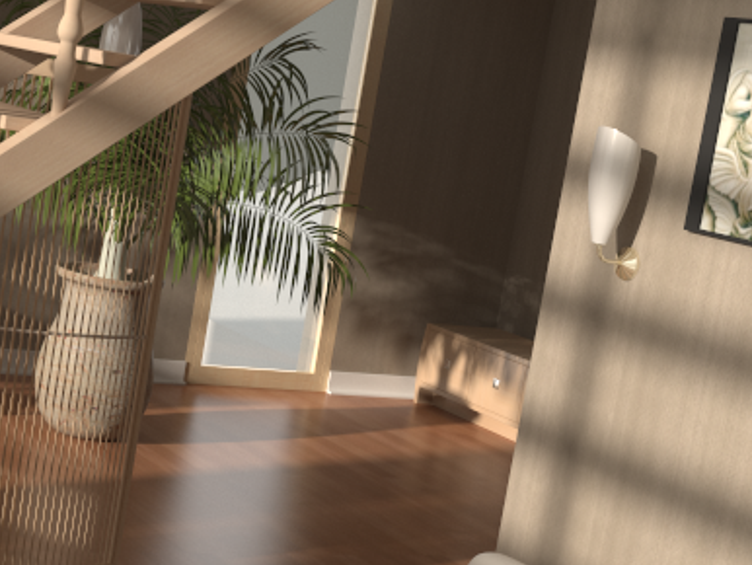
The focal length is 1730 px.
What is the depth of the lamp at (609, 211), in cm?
407.1
